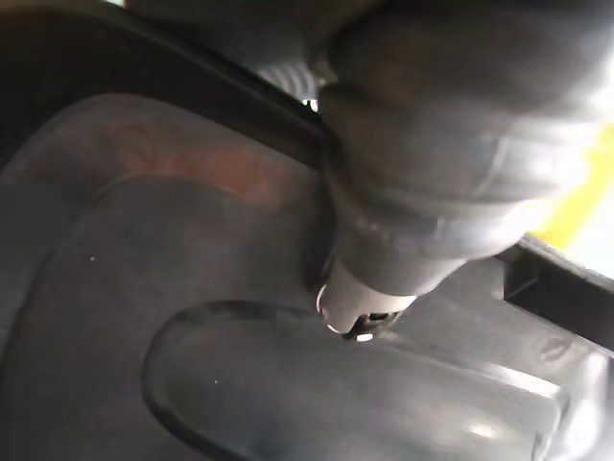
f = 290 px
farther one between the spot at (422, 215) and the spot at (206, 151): The spot at (206, 151).
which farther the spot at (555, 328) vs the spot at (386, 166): The spot at (555, 328).
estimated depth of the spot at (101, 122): 0.10 m.
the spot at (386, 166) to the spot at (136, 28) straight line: 0.09 m.
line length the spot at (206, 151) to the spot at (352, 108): 0.06 m.
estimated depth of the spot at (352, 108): 0.07 m.
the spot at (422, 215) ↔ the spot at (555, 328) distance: 0.13 m.
